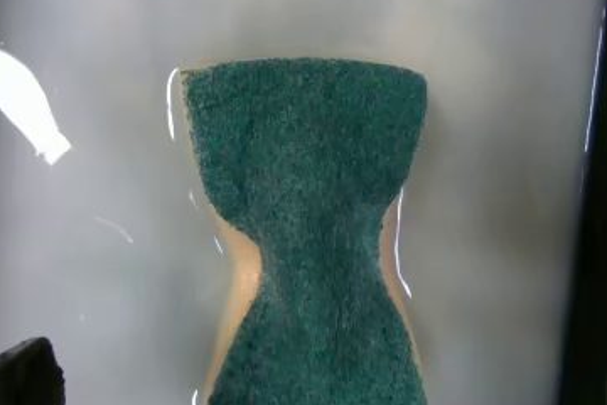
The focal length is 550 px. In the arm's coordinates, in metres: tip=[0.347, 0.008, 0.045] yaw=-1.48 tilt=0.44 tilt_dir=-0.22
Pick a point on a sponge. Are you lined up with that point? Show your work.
Sponge: pixel (304, 122)
Going straight down, the gripper lands at: (314, 321)
Error right in the image ≈ -0.003 m
Error up in the image ≈ 0.044 m
Image right, in the arm's axes = (cos(yaw), sin(yaw)) = (cos(-1.48), sin(-1.48)) = (0.091, -0.996)
Image up, in the arm's axes = (-sin(yaw), cos(yaw)) = (0.996, 0.091)
Move = error right × image right + error up × image up = -0.003 × (0.091, -0.996) + 0.044 × (0.996, 0.091) = (0.044, 0.007) m
Goal = tip + move = (0.347, 0.008) + (0.044, 0.007) = (0.391, 0.015) m
Distance to move = √(0.044² + 0.007²) = 0.045 m
Lined up (within 0.02 m)? 0.045 ≥ 0.02, so no
